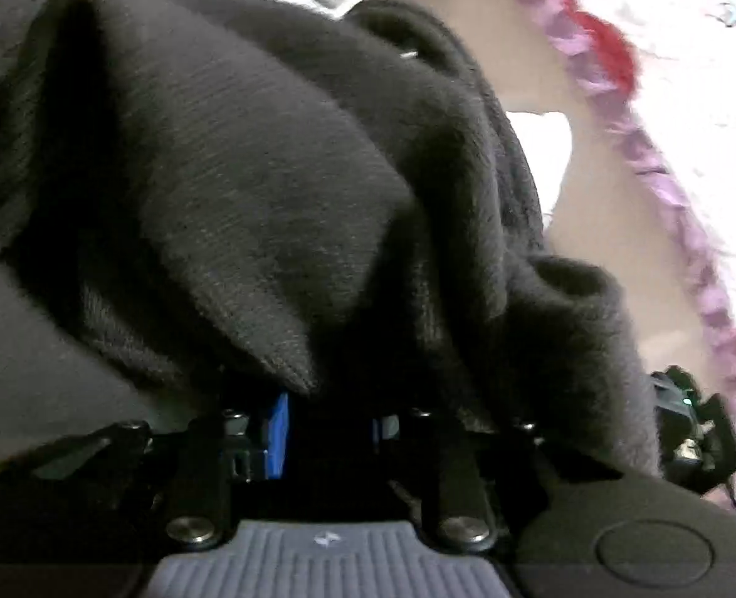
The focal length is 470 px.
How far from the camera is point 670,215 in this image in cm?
54.6

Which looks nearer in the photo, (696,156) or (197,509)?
(197,509)

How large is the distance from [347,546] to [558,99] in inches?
27.53

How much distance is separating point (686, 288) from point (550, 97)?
1.112ft

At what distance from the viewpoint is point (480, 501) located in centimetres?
6.9

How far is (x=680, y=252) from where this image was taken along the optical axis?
55.4cm

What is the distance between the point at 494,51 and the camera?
0.636 m

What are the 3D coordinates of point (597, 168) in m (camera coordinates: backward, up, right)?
(-0.606, 0.187, 0.334)

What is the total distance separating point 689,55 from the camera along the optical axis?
0.482 m

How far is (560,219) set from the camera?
65.7cm

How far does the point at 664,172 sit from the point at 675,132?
6.2cm

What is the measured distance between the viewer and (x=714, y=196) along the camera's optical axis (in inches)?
19.78

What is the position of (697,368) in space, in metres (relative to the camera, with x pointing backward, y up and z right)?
(-0.577, -0.101, 0.500)

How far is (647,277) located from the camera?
0.599 metres

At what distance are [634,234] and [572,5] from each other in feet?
1.138

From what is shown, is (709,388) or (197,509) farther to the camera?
(709,388)

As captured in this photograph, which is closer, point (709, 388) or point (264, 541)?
point (264, 541)
